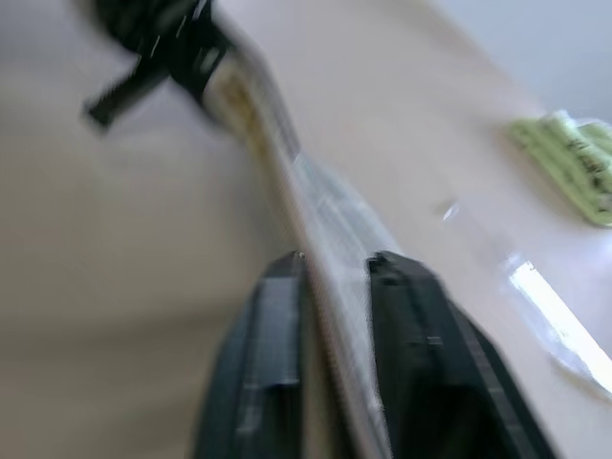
Q: The point at (x=190, y=25) to the point at (x=535, y=130), how far, in mm? No need to be exact.
A: Approximately 429mm.
Q: Estimate the camera's range to the point at (x=535, y=130). In mm, please. No need to be exact.
A: Approximately 444mm.
Q: Range to the point at (x=131, y=80), in mm? No need to be exact.
A: Approximately 165mm.
Q: What's the difference between how far the point at (x=551, y=155) is and how far the point at (x=212, y=117) is from the camera, in mm? No need to be exact.
A: Approximately 242mm.
